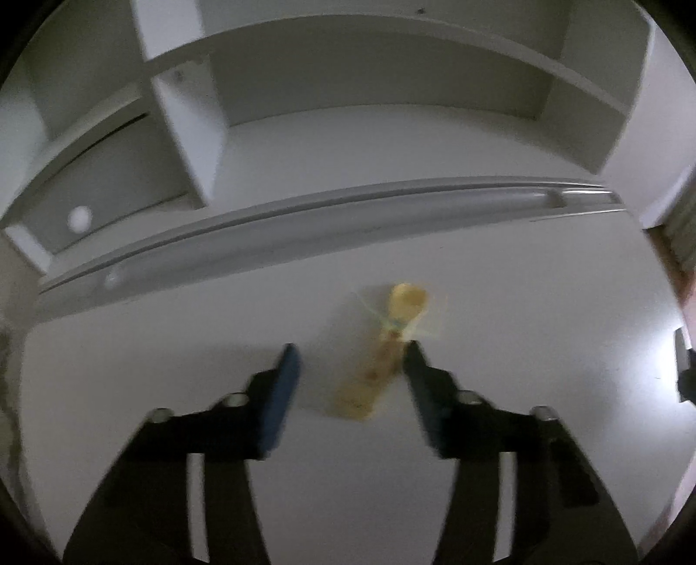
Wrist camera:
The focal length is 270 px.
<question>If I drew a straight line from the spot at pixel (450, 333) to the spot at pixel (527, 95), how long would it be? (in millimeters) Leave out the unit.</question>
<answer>412</answer>
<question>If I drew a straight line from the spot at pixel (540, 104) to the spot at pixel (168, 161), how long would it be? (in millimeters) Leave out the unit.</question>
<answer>507</answer>
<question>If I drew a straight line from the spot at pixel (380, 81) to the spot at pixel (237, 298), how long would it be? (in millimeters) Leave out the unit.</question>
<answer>287</answer>
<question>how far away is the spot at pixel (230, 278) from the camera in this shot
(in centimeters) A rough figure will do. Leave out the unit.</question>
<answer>15</answer>
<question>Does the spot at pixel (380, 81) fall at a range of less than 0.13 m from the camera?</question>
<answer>No.</answer>
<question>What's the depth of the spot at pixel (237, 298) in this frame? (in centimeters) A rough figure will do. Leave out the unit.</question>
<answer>14</answer>
